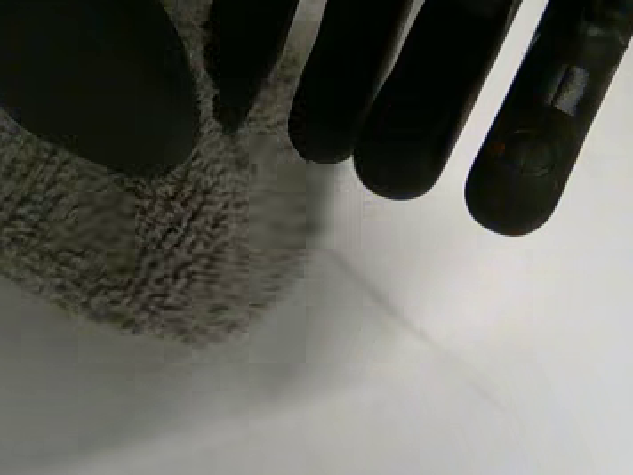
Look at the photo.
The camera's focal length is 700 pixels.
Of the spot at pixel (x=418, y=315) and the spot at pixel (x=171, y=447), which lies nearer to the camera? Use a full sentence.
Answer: Out of the spot at pixel (x=418, y=315) and the spot at pixel (x=171, y=447), closest to the camera is the spot at pixel (x=171, y=447).
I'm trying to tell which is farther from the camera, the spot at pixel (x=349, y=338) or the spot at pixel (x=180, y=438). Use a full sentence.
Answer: Between the spot at pixel (x=349, y=338) and the spot at pixel (x=180, y=438), the object deeper in the scene is the spot at pixel (x=349, y=338).
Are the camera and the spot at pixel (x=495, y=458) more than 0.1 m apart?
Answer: Yes.
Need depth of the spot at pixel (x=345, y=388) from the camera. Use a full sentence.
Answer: Seen from the camera, the spot at pixel (x=345, y=388) lies at a depth of 0.189 m.
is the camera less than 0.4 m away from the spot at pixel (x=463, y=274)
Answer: Yes.
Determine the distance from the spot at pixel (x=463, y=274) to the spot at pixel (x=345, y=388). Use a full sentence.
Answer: The distance from the spot at pixel (x=463, y=274) to the spot at pixel (x=345, y=388) is 0.073 m.
